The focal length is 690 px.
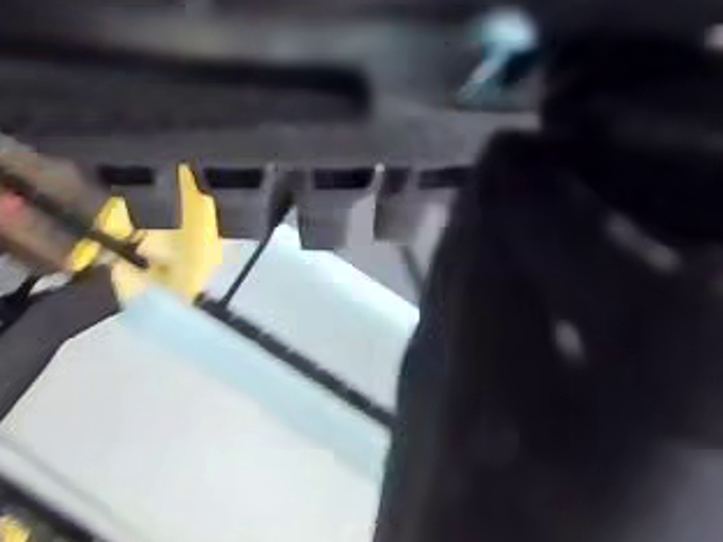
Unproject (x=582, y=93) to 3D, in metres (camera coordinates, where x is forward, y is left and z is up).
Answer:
(0.058, -0.017, 0.014)

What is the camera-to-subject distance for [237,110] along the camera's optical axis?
6.3 centimetres

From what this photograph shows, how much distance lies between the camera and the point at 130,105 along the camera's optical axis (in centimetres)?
6.1

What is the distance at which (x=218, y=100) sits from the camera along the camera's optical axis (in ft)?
0.200

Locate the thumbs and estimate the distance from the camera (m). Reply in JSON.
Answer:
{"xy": [608, 475], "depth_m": 0.052}

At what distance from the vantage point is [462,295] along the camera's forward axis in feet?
0.204

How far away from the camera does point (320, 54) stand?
56 mm

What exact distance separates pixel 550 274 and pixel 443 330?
0.042ft

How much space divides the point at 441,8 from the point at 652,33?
0.63 inches

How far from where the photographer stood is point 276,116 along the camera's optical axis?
0.064 meters

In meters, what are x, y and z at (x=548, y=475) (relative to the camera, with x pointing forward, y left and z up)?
(0.055, -0.014, -0.016)

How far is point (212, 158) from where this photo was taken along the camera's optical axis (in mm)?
75

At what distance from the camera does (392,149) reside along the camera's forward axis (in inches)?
2.86

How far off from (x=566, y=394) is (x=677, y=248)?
0.013m

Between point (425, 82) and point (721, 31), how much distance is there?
0.022m
